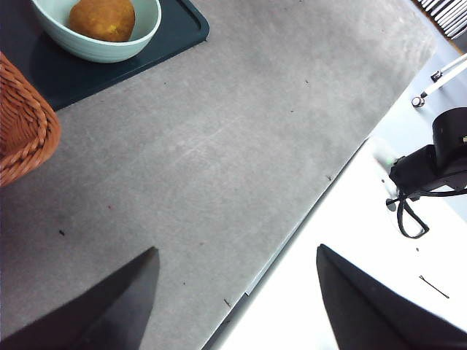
Question: If the brown fruit at <101, 20> were moved to the opposite side of the gripper, would it then be to the right of the gripper from the camera's view?
Answer: yes

Question: If this photo were rotated 180 degrees, would the brown fruit at <101, 20> end up left of centre?
Answer: no

